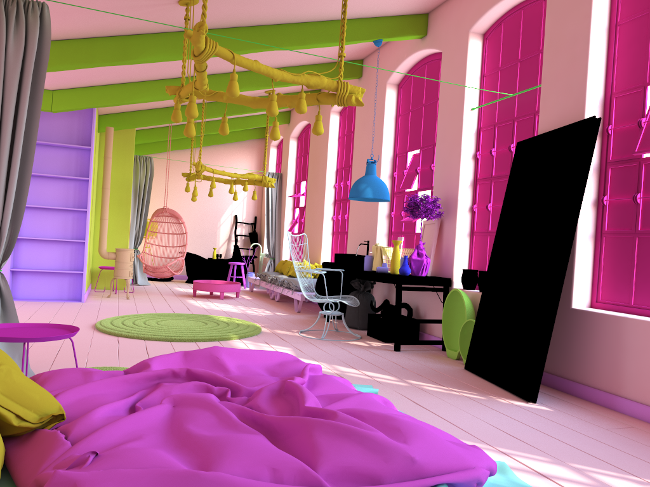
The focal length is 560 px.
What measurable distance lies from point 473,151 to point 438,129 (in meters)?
0.61

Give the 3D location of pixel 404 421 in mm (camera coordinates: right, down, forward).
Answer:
(319, 687, 2255)

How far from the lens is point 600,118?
4277 mm

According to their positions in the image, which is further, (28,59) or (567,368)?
(567,368)

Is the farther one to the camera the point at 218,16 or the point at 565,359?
the point at 218,16

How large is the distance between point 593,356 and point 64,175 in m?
7.39

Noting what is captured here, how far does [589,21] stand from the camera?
4.65m

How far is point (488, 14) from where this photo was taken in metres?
6.04

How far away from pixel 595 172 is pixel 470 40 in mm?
2425

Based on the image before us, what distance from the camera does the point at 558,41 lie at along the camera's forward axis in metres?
4.97

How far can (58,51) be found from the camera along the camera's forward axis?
5.71m

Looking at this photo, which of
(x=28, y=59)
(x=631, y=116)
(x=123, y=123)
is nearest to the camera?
(x=28, y=59)

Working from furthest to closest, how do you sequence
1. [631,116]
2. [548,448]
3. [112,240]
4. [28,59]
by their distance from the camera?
1. [112,240]
2. [631,116]
3. [28,59]
4. [548,448]

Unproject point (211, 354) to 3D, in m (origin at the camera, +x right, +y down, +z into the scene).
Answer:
(-0.60, 0.56, 2.99)

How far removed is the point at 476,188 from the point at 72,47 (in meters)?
4.54

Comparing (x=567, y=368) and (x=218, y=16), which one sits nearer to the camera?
(x=567, y=368)

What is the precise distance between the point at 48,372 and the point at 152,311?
538 cm

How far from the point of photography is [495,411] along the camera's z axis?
3.96m

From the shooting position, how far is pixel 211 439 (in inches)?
75.2

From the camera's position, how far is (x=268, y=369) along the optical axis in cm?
314

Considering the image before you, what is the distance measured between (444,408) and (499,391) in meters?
0.81

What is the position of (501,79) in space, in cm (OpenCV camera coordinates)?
(190, -183, 604)

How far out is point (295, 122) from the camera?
12462 millimetres
